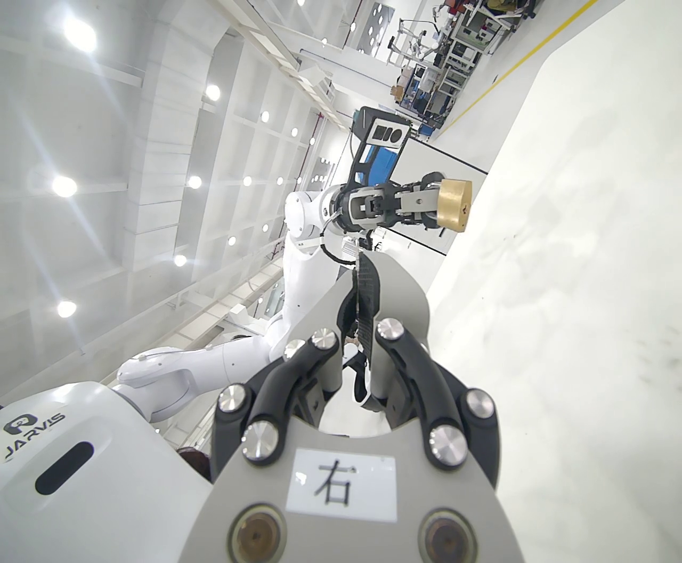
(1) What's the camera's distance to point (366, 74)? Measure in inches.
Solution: About 172.7 inches
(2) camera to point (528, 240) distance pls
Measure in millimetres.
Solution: About 325 millimetres
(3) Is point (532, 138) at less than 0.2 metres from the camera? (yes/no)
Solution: No
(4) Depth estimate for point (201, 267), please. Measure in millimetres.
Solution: About 4541 millimetres
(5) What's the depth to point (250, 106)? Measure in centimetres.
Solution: About 405.7 centimetres
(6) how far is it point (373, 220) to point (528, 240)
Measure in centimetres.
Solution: About 20.6 centimetres
